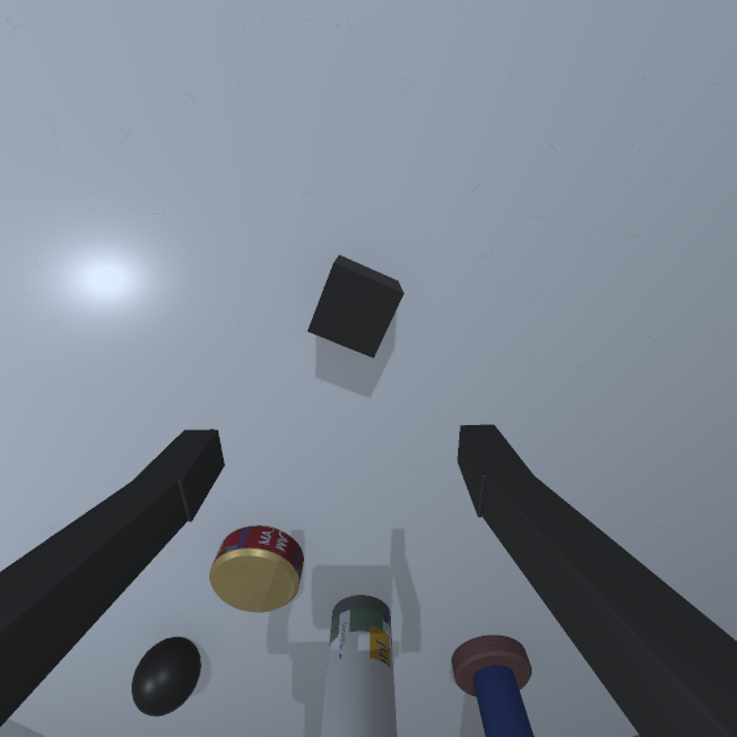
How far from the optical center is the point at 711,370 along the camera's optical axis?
11.79 inches

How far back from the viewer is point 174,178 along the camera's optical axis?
0.805ft

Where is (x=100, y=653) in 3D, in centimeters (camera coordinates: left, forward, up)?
(32.1, 44.2, -34.2)

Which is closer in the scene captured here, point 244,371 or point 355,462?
point 244,371

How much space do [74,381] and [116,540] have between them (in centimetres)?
29.8

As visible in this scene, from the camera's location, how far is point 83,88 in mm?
226

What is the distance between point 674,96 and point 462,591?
1.490ft

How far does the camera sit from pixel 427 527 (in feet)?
1.20

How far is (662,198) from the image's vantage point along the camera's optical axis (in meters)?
0.25

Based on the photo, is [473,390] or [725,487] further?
[725,487]

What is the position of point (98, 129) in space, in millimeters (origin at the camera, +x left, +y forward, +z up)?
(172, 235, 152)

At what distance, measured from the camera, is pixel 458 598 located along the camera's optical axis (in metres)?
0.40

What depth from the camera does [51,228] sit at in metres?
0.26

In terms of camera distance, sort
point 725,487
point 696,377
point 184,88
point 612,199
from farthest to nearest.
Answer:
point 725,487 → point 696,377 → point 612,199 → point 184,88

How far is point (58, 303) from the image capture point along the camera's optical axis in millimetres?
278

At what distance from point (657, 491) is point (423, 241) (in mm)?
324

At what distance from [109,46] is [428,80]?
0.19 meters

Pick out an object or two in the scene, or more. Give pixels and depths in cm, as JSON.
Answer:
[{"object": "bottle", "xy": [359, 671], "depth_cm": 33.5}, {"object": "ball", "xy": [166, 677], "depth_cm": 37.7}, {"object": "can", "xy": [257, 569], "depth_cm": 33.8}, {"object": "cube", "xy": [355, 307], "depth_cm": 23.1}]
